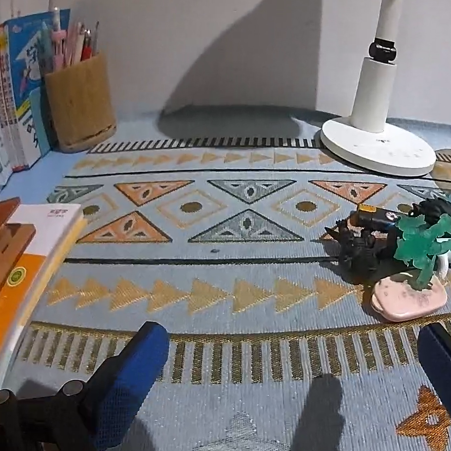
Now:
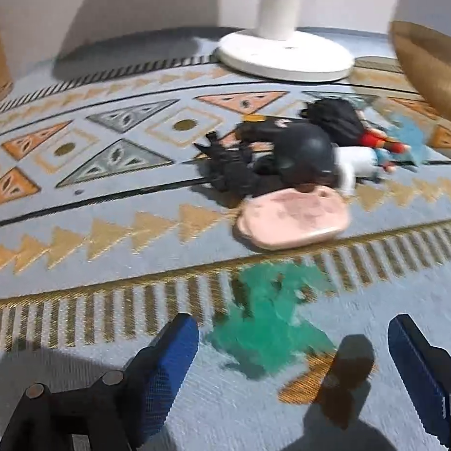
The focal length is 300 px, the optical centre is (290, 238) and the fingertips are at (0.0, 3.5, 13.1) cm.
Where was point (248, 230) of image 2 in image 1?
[381, 305]
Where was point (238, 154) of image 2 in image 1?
[362, 241]
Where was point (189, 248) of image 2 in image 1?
[325, 313]
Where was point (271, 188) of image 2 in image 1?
[389, 270]
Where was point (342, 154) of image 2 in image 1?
[443, 246]
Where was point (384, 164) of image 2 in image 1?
out of view
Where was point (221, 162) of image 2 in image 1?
[351, 246]
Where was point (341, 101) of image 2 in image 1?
[441, 200]
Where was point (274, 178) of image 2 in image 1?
[387, 262]
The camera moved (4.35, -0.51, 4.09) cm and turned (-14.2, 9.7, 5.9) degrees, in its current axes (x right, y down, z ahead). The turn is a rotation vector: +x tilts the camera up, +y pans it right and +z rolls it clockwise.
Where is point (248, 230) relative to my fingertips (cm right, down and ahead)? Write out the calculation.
In image 1: (381, 305)
Lens distortion: small
Without the rotation = (381, 305) rotated by (14.2, -9.7, -5.9) degrees = (329, 222)
Shift in x = 329 - 248 = 81 px
Pixels from centre = 329 - 290 = 39 px
Depth = (focal length * move right - pixels from centre * move ahead) / shift = (300 * 4.35 - 39 * 4.09) / 81 = (1305 - 159.51) / 81 = 1145.49 / 81 = 14.1 cm
Right of the camera = (x - centre x) * depth / focal length = (248 - 290) * 14.1 / 300 = -2.0 cm
Down from the camera = (y - centre y) * depth / focal length = (230 - 238) * 14.1 / 300 = -0.4 cm
From the fingertips = (right, down, depth) - fingertips = (-2.0, -0.4, 14.1) - (0.0, 3.5, 13.1) = (-2.0, -3.9, 1.0) cm
Between the fingers? no
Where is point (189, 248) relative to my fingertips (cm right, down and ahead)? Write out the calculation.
In image 1: (325, 313)
Lens distortion: small
Without the rotation = (325, 313) rotated by (14.2, -9.7, -5.9) degrees = (277, 236)
Shift in x = 277 - 189 = 88 px
Pixels from centre = 277 - 290 = -13 px
Depth = (focal length * move right - pixels from centre * move ahead) / shift = (300 * 4.35 - (-13) * 4.09) / 88 = (1305 - (-53.17)) / 88 = 1358.17 / 88 = 15.4 cm
Right of the camera: about -5.4 cm
Down from the camera: about 0.5 cm
From the fingertips = (right, down, depth) - fingertips = (-5.4, 0.5, 15.4) - (0.0, 3.5, 13.1) = (-5.4, -3.0, 2.3) cm
Between the fingers? no
